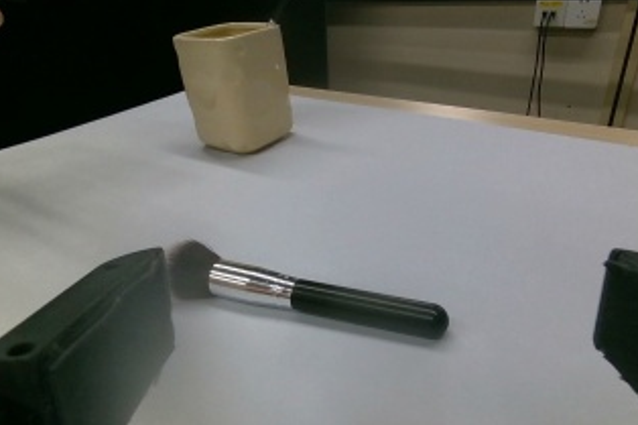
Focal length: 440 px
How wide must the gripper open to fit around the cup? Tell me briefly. About 3.9 inches.
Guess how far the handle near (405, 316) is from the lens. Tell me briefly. 8.4 inches or so.
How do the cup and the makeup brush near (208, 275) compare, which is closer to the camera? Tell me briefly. Closer: the makeup brush
